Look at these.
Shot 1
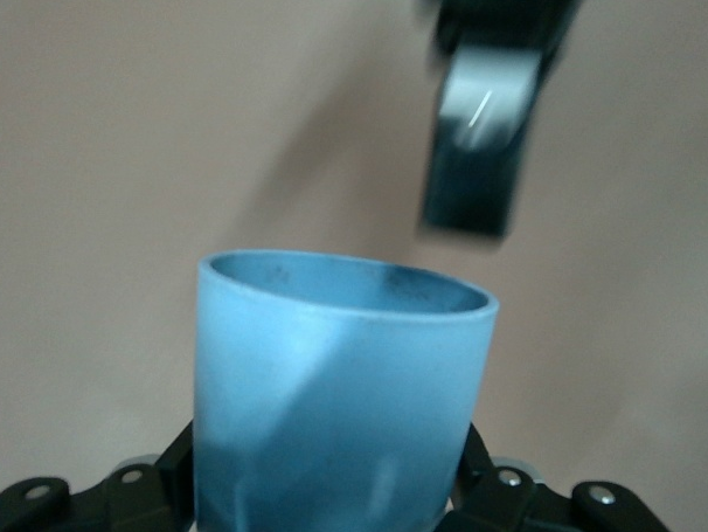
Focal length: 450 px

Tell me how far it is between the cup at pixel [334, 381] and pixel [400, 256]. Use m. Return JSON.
{"answer_m": 0.369}
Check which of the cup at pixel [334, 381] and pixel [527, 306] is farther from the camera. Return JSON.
{"answer": "pixel [527, 306]"}
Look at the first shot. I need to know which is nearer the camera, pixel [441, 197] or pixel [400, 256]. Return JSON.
{"answer": "pixel [441, 197]"}
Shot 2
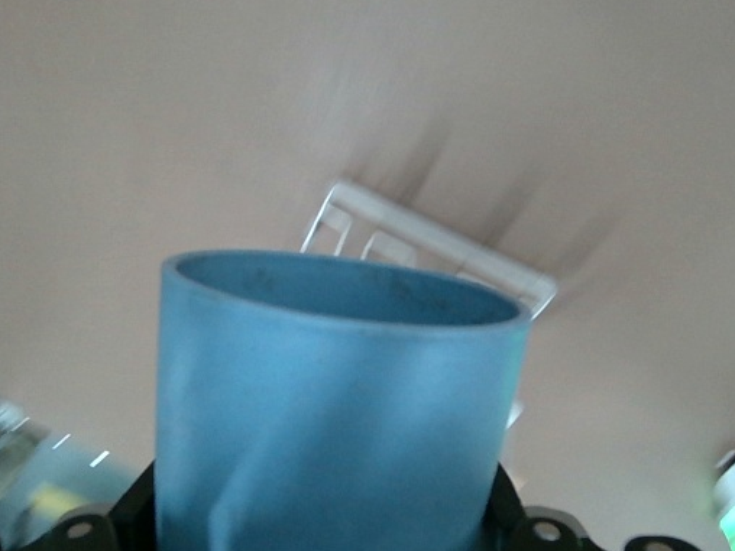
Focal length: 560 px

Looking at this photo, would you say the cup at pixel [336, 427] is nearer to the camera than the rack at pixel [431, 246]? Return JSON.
{"answer": true}
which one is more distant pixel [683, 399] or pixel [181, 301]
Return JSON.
{"answer": "pixel [683, 399]"}
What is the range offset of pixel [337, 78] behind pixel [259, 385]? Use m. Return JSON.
{"answer_m": 0.341}
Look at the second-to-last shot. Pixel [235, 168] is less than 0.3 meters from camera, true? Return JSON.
{"answer": false}
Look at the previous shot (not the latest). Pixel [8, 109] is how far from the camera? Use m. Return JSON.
{"answer_m": 0.440}
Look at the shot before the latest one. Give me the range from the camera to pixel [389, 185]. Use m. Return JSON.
{"answer_m": 0.455}
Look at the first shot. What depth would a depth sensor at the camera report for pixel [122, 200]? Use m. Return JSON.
{"answer_m": 0.451}
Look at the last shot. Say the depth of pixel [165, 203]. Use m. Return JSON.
{"answer_m": 0.565}
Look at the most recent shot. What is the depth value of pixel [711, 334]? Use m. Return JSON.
{"answer_m": 0.517}
